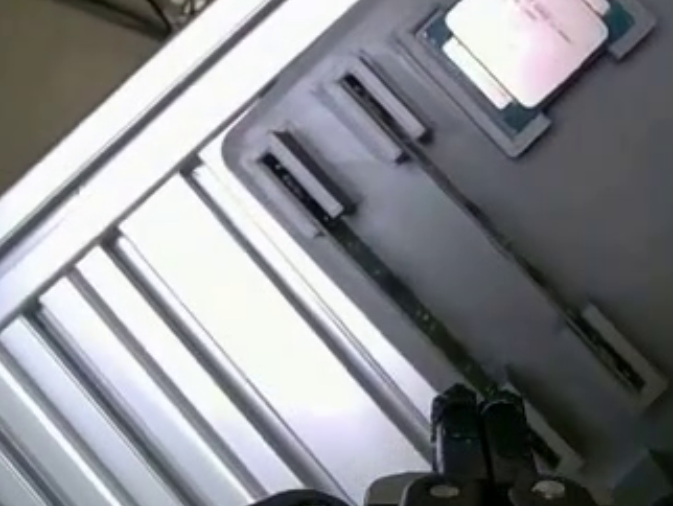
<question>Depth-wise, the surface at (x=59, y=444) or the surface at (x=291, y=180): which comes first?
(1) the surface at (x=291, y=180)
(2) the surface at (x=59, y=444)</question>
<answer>1</answer>
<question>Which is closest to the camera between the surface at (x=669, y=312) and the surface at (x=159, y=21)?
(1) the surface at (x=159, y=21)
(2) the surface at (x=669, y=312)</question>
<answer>2</answer>
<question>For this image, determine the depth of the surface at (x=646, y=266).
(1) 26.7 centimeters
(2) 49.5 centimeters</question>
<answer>1</answer>
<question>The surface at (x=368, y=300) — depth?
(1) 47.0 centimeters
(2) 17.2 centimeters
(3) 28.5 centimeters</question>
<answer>3</answer>
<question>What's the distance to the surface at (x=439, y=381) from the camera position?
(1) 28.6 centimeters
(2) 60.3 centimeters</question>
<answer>1</answer>
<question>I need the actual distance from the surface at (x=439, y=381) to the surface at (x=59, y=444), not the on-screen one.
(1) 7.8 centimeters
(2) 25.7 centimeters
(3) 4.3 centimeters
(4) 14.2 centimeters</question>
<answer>4</answer>
